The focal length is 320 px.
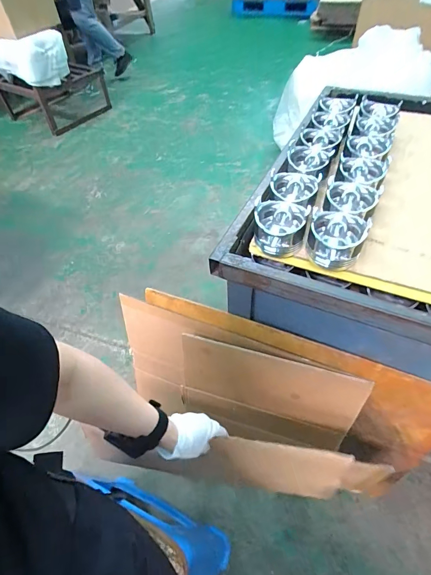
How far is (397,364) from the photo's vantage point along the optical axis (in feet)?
1.80

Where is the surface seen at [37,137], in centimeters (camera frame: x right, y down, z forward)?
(-123.6, -104.1, 225.8)

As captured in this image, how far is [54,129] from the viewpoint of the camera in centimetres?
226.4

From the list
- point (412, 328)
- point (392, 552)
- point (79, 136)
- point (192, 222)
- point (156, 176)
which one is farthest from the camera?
point (79, 136)

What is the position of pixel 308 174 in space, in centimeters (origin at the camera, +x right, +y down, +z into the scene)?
(18.2, -22.0, 63.1)

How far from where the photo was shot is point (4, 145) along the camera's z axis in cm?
220.1

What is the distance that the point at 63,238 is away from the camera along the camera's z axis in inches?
63.97

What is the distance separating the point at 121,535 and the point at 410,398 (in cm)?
51.8

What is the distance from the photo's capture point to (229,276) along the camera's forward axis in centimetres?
54.7

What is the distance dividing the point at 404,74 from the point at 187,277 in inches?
62.35

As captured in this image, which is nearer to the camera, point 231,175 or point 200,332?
point 200,332

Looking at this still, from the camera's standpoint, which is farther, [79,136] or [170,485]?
[79,136]

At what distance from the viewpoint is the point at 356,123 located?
2.444 feet

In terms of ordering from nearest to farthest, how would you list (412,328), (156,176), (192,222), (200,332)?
(412,328) → (200,332) → (192,222) → (156,176)

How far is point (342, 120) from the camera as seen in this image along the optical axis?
2.535 ft

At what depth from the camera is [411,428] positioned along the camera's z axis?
636 mm

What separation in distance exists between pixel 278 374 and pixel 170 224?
46.85 inches

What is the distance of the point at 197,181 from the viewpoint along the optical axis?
1.87 m

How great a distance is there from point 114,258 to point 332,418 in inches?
44.81

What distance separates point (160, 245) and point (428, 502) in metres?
1.34

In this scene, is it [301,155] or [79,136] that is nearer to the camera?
[301,155]

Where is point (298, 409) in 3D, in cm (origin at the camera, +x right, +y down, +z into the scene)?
(18.2, 26.6, 70.8)

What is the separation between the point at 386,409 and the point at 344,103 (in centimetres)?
71.4
